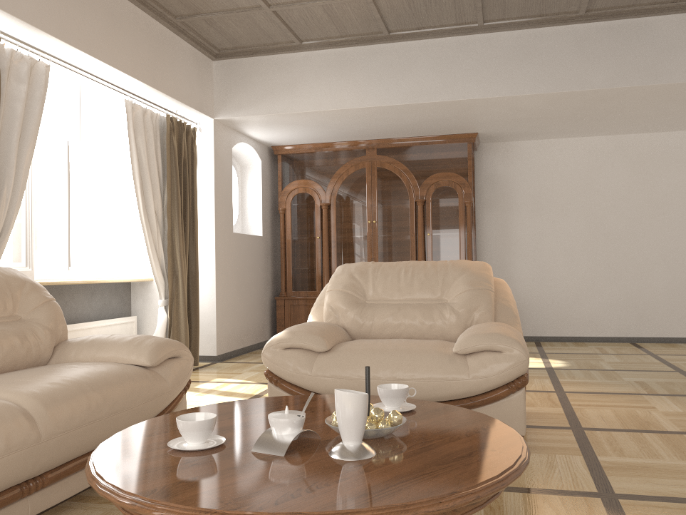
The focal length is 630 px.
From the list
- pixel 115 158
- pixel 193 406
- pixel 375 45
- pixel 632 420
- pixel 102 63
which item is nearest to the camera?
pixel 632 420

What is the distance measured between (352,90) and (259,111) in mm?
899

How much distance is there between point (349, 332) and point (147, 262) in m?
3.13

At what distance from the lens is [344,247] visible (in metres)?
7.17

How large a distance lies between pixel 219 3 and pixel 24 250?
232 cm

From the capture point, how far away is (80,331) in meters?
5.28

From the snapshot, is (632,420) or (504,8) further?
(504,8)

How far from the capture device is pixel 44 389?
214cm

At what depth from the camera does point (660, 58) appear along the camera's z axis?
16.6ft

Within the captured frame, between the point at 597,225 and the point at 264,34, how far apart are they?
415 cm

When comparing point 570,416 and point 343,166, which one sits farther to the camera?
point 343,166

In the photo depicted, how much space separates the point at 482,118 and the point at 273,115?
2011 millimetres

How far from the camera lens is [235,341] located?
6389 millimetres

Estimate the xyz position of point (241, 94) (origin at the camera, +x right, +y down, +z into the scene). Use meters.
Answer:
(-0.95, -1.53, 5.95)

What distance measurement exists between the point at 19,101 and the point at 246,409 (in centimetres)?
276

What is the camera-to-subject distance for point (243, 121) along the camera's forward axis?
20.1 feet

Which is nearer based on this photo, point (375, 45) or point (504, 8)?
point (504, 8)

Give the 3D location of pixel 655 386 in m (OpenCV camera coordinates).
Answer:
(2.18, 0.90, 4.38)

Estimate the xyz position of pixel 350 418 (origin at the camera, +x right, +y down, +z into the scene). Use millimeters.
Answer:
(19, 390, 1535)

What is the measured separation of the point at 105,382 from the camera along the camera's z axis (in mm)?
2387

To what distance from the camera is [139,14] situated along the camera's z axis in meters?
4.81

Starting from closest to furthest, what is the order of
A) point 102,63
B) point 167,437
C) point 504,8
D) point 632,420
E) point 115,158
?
point 167,437 < point 632,420 < point 102,63 < point 504,8 < point 115,158

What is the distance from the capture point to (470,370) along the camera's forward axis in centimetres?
290
